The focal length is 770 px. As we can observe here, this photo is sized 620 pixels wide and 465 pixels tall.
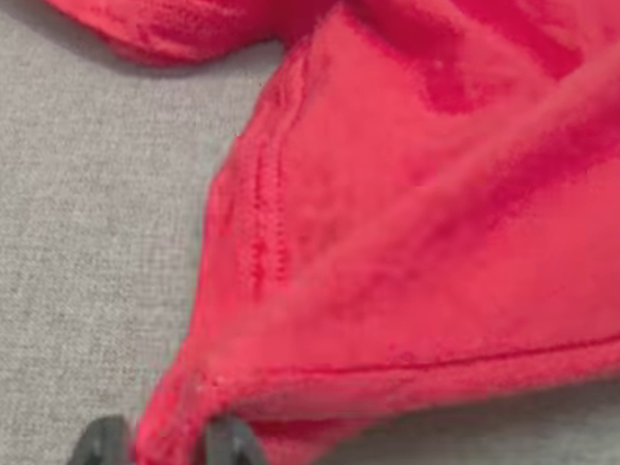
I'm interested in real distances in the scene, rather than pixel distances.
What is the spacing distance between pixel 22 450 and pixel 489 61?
0.494 feet

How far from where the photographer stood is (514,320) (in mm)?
143

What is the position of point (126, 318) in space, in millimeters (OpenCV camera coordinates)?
(-38, 17, 154)

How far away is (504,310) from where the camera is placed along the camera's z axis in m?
0.14

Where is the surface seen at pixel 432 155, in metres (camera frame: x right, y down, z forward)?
(0.027, -0.016, 0.184)

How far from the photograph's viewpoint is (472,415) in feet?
0.47

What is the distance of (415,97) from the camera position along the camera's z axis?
0.21 metres

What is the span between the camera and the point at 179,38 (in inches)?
9.21

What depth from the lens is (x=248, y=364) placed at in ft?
0.39

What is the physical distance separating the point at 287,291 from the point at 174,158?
0.251 feet

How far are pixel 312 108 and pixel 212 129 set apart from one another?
0.03 m

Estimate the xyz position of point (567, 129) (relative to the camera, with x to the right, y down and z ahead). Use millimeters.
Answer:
(51, -20, 170)

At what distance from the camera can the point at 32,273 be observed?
0.16 m

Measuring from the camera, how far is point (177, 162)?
19.6cm

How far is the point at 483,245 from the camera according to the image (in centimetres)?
15.3

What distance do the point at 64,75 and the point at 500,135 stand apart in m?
0.13
